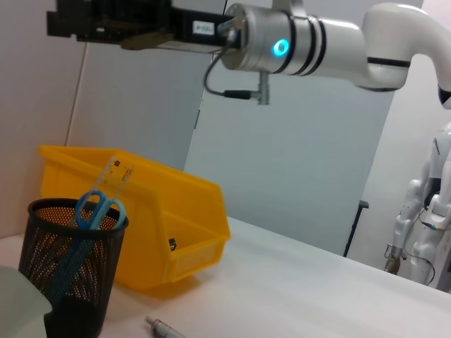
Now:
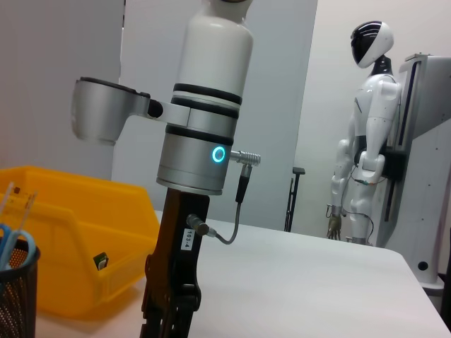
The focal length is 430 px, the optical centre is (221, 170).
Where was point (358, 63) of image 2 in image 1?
[443, 103]
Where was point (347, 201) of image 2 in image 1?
[410, 243]
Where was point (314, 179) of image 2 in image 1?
[377, 216]
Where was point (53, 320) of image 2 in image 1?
[122, 289]
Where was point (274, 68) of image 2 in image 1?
[358, 94]
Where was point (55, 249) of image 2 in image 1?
[136, 225]
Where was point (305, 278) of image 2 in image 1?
[361, 304]
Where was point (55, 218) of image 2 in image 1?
[141, 197]
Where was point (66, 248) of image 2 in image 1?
[146, 225]
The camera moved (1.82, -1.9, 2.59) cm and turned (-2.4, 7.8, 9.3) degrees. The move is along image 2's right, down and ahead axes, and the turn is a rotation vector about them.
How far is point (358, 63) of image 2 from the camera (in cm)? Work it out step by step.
Same point in image 1: (443, 103)
Lens distortion: small
Corrected for the turn = (443, 103) rotated by (2.4, -7.8, -9.3) degrees = (361, 60)
Disparity in x = 361 - 358 = 3 px, too small to triangulate
Depth ≈ 203.7 cm
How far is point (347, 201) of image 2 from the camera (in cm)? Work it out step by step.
Same point in image 1: (410, 243)
Lens distortion: small
Corrected for the turn = (410, 243) rotated by (2.4, -7.8, -9.3) degrees = (350, 196)
Disparity in y = 196 - 201 = -5 px, too small to triangulate
Depth ≈ 232.0 cm
